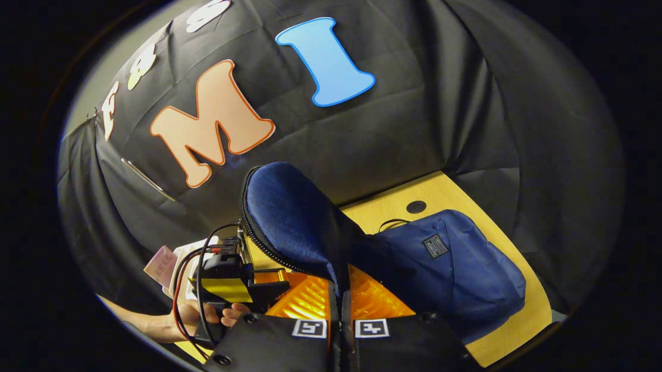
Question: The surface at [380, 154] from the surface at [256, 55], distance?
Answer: Approximately 43.2 centimeters.

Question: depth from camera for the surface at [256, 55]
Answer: I'd say 32.8 centimeters.

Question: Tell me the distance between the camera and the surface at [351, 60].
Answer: Roughly 34.0 centimeters.

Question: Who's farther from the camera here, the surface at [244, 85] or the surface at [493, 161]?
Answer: The surface at [493, 161] lies farther out.

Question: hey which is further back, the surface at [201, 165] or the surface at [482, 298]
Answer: Looks like the surface at [201, 165].

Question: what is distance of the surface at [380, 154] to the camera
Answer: Depth: 46.9 centimeters.

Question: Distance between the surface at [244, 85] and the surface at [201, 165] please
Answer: ~27.8 centimeters

